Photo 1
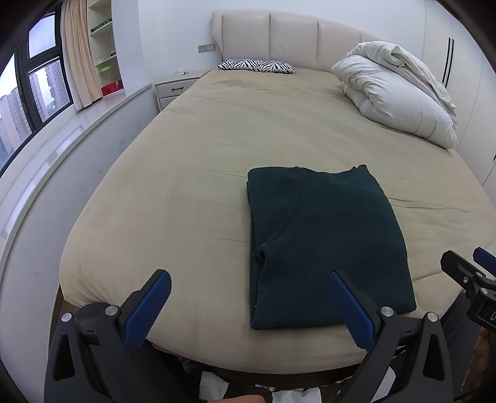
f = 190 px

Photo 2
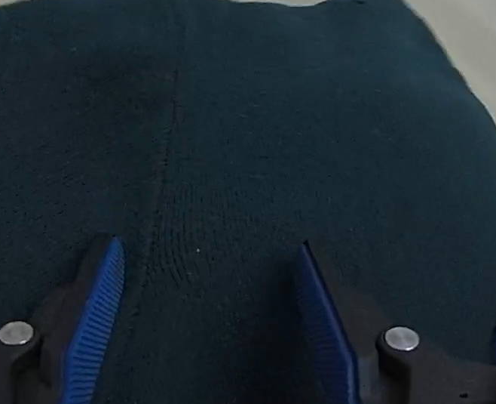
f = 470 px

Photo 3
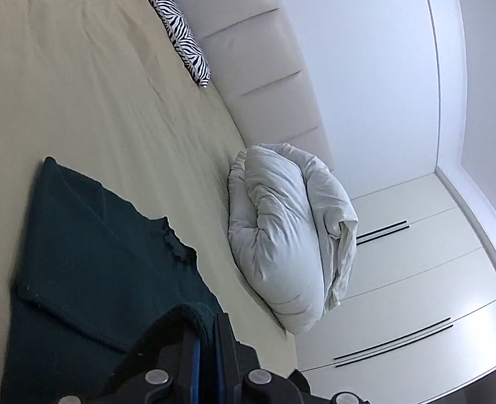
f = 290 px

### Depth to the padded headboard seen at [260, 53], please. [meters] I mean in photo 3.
around 1.615 m

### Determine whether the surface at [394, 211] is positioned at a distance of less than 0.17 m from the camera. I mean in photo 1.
no

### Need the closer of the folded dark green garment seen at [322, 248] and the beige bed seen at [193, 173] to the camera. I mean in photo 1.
the folded dark green garment

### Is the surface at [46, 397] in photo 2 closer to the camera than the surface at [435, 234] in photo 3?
yes

